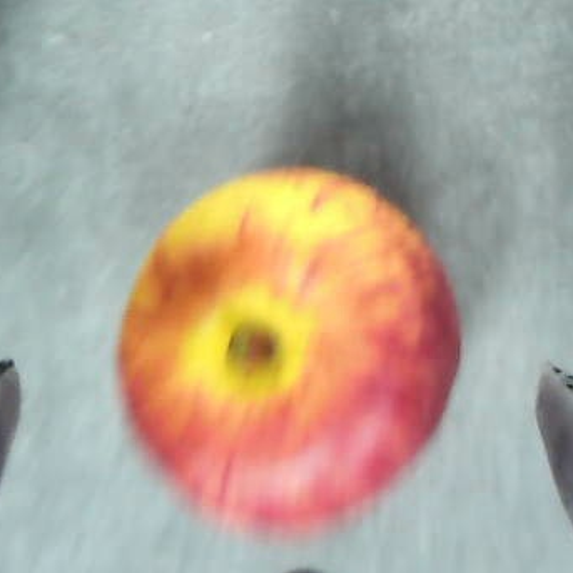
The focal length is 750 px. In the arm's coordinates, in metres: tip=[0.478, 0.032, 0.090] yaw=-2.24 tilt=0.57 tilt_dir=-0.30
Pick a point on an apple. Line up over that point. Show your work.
Apple: at (291, 343)
Going straight down, the gripper lands at: (303, 380)
Gap right in the image ≈ -0.003 m
Gap up in the image ≈ 0.007 m
Image right, in the arm's axes = (cos(yaw), sin(yaw)) = (cos(-2.24), sin(-2.24)) = (-0.620, -0.784)
Image up, in the arm's axes = (-sin(yaw), cos(yaw)) = (0.784, -0.620)
Move = gap right × image right + gap up × image up = -0.003 × (-0.620, -0.784) + 0.007 × (0.784, -0.620) = (0.007, -0.002) m
New position = tip + move = (0.478, 0.032) + (0.007, -0.002) = (0.485, 0.030) m
Distance to move = √(0.007² + (-0.002)²) = 0.007 m
Lined up to begin with (within 0.02 m)? 0.007 < 0.02, so yes
